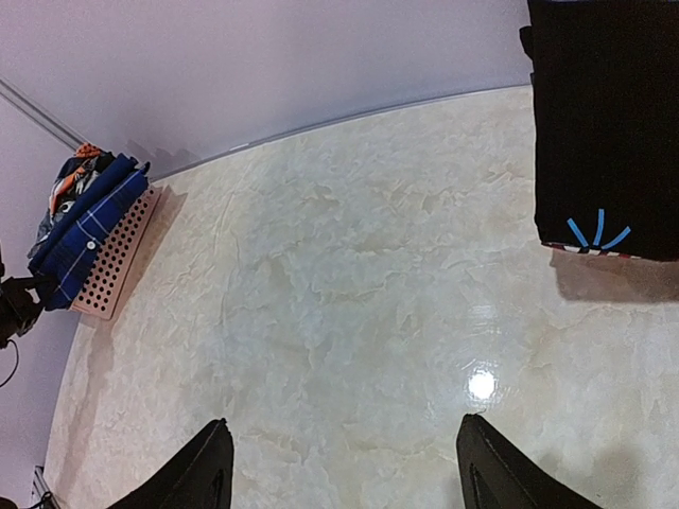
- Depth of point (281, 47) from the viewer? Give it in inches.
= 15.0
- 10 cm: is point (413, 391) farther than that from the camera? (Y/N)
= Y
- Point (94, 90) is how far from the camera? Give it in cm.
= 49.5
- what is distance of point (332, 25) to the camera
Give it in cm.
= 34.1
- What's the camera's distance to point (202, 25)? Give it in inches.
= 14.3
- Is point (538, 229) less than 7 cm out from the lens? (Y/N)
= N
